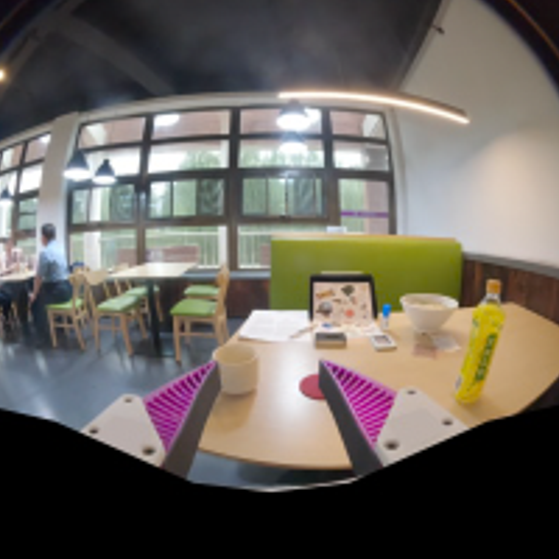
The point at (353, 107): less than 4 m from camera? Answer yes or no.
Yes
Can you tell how far the point at (448, 127) is from the camera?
Roughly 1.49 m
If I'm looking through this camera, how far away is the worktop at pixel (280, 420)?
Roughly 0.35 m
What distance is the white cup at pixel (236, 367) from the camera at?
Roughly 0.40 m
What's the range from the camera to the point at (361, 171)?
Roughly 3.14 m
What distance separates the point at (361, 171) from the worktop at pixel (280, 420)?
Roughly 3.51 m
Tell me how far into the scene the point at (107, 211) sits, measured from the camera.
Roughly 2.88 m
